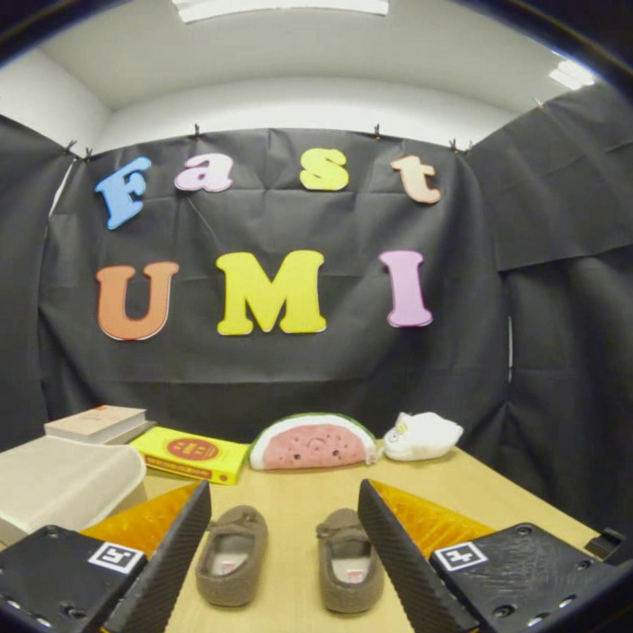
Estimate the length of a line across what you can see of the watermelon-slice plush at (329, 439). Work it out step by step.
Physical size ≈ 27.8 cm
Edge pixels: (253, 445), (373, 437)
Size in pixels = √((373 − 253)² + (445 − 437)²) = 120 px
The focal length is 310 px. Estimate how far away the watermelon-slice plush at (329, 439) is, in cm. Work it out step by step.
Distance from the camera = focal length × physical size / size in pixels = 310 × 27.8 / 120 = 71.8 cm
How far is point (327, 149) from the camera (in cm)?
101.2
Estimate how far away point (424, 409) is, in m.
1.003
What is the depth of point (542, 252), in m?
0.757
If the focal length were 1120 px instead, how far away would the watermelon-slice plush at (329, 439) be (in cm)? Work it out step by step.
Distance from the camera = focal length × physical size / size in pixels = 1120 × 27.8 / 120 = 259.5 cm
